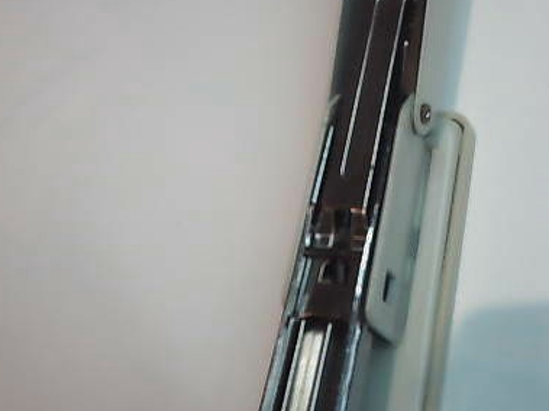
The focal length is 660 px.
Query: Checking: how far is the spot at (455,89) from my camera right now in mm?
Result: 165 mm.
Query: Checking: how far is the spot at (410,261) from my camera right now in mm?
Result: 140 mm.
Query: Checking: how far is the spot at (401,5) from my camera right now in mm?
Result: 147 mm.
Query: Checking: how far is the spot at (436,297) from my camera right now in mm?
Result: 141 mm.
